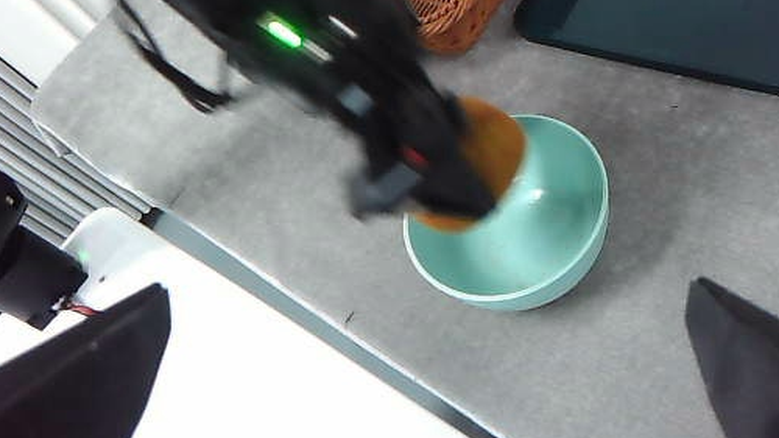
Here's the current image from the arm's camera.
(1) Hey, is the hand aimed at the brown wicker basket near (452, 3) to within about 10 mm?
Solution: No
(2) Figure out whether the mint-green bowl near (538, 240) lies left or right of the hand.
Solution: Right
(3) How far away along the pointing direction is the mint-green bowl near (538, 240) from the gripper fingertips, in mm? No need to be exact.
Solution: Approx. 268 mm
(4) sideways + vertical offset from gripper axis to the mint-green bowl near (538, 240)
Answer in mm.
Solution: Right 66 mm and down 142 mm
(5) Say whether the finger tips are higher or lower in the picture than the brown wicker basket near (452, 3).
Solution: Lower
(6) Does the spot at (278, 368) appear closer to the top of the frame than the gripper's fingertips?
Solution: No
